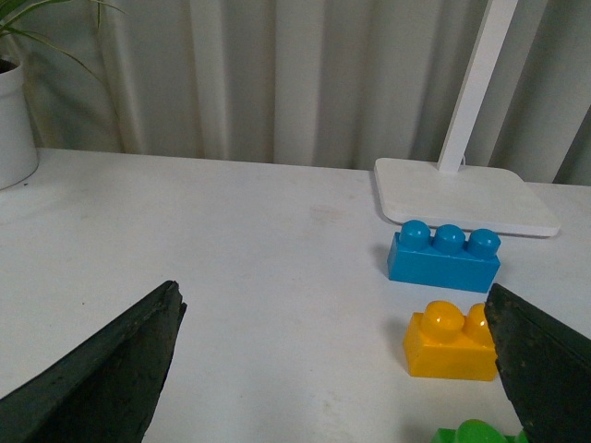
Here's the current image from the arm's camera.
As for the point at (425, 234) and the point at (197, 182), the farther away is the point at (197, 182).
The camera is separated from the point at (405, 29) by 0.516 m.
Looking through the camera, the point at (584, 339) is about 0.077 m away.
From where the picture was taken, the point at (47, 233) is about 0.399 m away.
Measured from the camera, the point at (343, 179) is 0.555 m away.
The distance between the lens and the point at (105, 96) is 0.597 m.
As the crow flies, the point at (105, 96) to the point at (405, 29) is 0.477 m.
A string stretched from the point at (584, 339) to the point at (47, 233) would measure 0.462 m.
